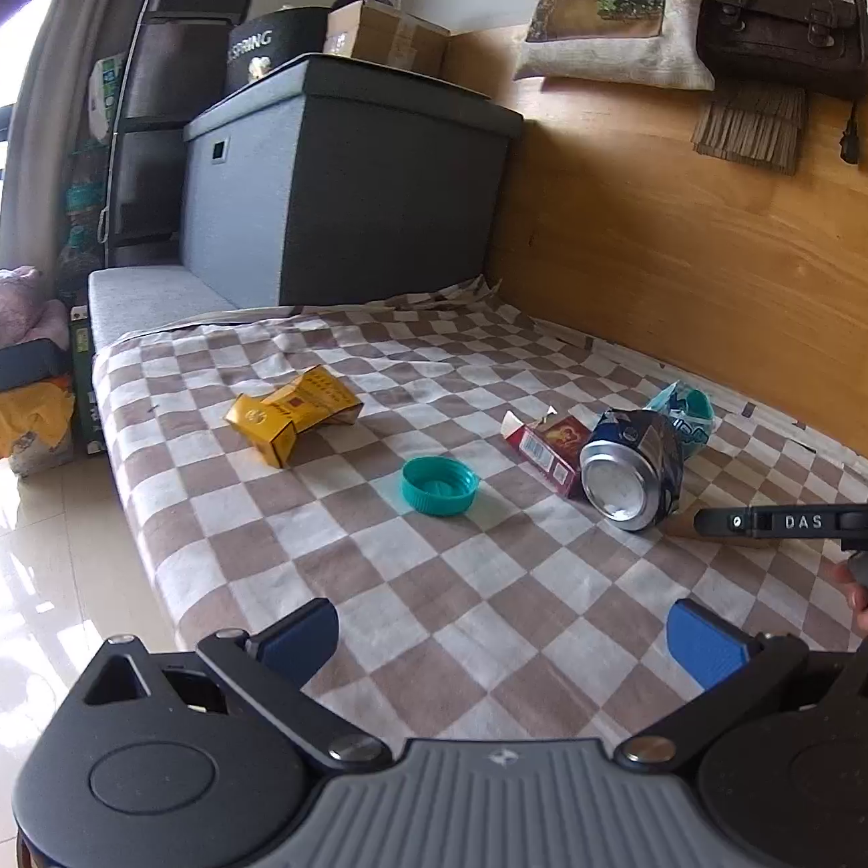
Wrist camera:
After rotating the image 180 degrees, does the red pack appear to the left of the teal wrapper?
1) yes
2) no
2)
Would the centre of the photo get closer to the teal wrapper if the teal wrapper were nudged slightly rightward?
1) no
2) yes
1)
